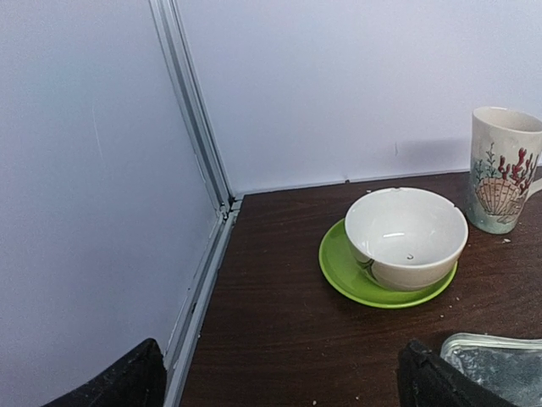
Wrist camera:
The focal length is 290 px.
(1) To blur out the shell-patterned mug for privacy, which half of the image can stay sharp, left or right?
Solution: Left.
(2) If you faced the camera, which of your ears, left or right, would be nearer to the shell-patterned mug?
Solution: Left.
